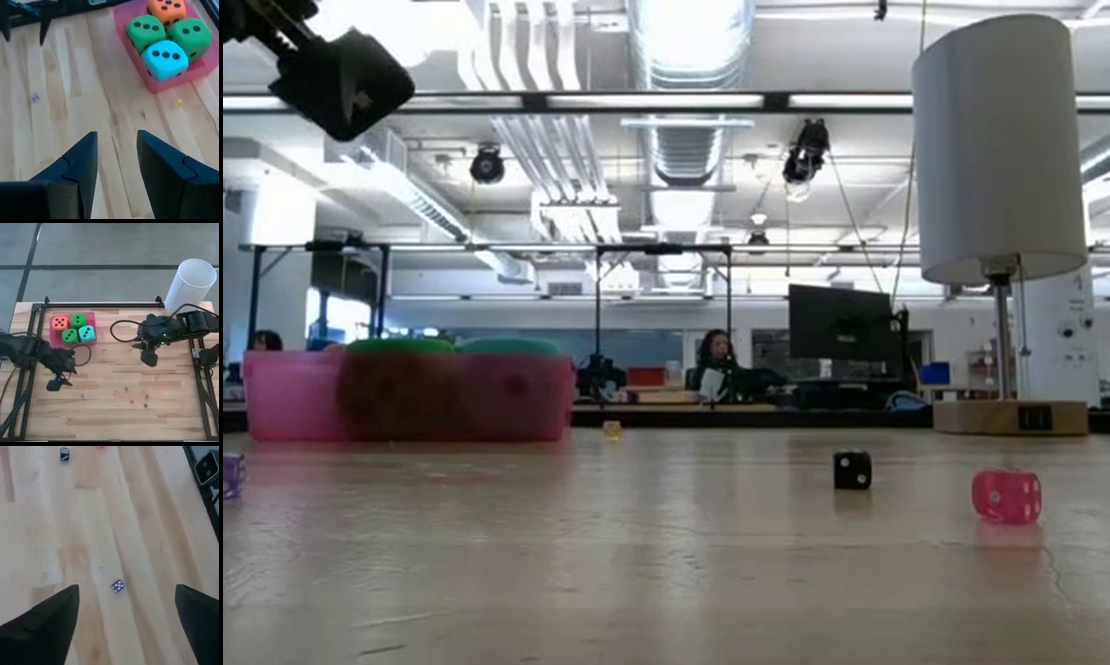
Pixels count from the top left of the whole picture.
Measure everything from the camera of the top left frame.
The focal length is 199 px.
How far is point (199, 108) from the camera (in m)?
0.460
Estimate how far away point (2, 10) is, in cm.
31.8
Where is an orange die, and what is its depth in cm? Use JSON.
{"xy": [166, 9], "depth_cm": 48.1}
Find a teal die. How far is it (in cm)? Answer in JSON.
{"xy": [165, 59], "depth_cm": 42.3}
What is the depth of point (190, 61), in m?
0.500
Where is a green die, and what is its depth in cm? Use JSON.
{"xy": [188, 36], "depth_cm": 44.2}
